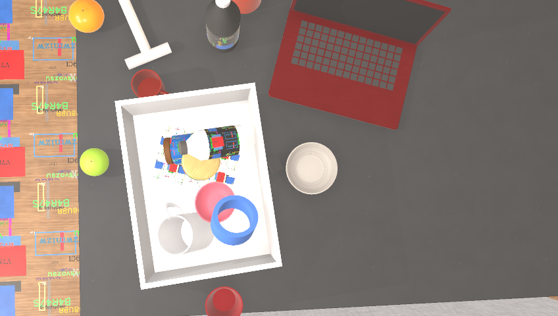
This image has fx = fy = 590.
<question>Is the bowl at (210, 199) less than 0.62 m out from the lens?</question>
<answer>Nope</answer>
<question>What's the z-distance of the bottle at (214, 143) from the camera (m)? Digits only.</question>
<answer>1.24</answer>
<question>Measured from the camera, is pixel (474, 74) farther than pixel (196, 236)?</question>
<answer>Yep</answer>
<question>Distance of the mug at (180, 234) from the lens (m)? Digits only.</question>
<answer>1.35</answer>
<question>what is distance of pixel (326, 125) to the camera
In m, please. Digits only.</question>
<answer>1.46</answer>
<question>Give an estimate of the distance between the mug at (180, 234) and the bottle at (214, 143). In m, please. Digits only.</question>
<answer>0.25</answer>
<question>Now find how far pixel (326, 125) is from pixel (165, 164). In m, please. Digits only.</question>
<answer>0.40</answer>
